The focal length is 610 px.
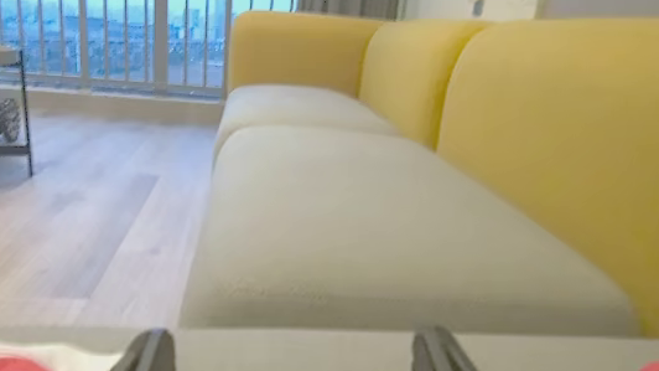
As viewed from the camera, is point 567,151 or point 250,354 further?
point 567,151

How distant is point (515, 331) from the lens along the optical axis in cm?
71.0

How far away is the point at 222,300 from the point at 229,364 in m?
0.260

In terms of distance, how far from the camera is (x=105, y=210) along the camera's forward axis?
6.598 ft

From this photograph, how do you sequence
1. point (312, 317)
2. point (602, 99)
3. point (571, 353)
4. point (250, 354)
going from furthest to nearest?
1. point (602, 99)
2. point (312, 317)
3. point (571, 353)
4. point (250, 354)

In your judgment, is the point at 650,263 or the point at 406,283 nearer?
the point at 406,283

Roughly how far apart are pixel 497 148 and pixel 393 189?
1.280 feet

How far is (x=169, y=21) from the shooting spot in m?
4.013

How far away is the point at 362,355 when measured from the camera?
46.2 cm

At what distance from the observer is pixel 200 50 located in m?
4.070

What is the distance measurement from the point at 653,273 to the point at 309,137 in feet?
2.881

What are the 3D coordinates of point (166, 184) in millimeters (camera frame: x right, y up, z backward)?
(-647, 4, -2414)

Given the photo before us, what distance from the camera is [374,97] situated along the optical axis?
263.6 cm

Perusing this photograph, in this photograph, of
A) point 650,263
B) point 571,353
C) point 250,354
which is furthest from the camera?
point 650,263

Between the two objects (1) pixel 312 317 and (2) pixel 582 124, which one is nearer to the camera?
(1) pixel 312 317

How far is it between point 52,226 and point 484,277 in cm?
148.1

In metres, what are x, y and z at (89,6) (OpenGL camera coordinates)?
(-1.505, 1.111, -3.936)

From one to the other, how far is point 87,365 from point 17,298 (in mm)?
1073

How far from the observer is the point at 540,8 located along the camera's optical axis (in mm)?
1996

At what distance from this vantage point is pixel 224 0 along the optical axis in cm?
400.9

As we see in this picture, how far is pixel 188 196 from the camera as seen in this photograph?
2.267 meters

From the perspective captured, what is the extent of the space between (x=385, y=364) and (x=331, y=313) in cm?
23.2

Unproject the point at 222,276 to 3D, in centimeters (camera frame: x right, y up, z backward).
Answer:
(-12.7, -10.7, -70.9)
